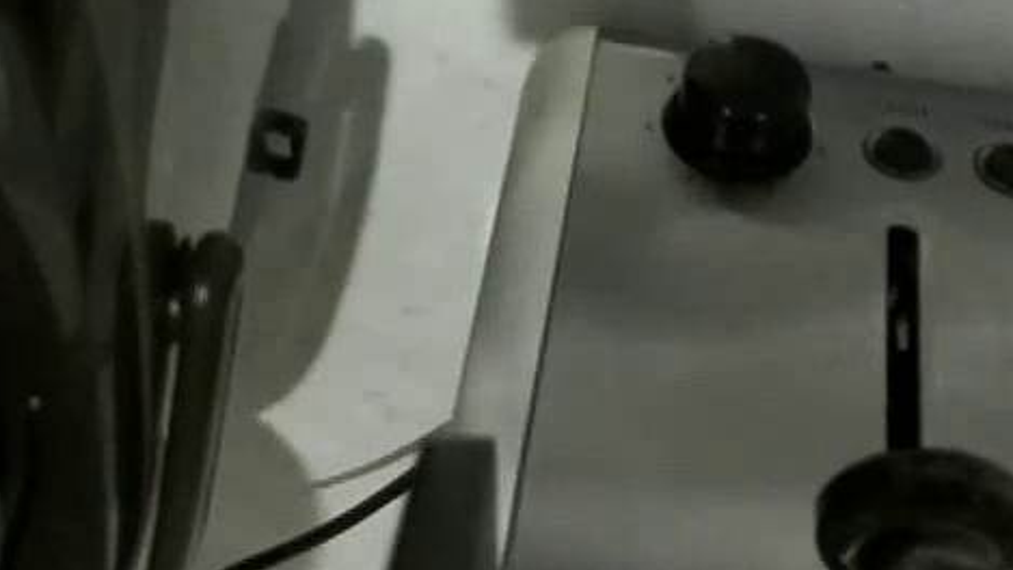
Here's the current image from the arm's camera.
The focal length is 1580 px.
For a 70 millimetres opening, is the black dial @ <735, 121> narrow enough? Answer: Yep.
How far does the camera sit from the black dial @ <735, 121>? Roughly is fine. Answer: 30 centimetres.
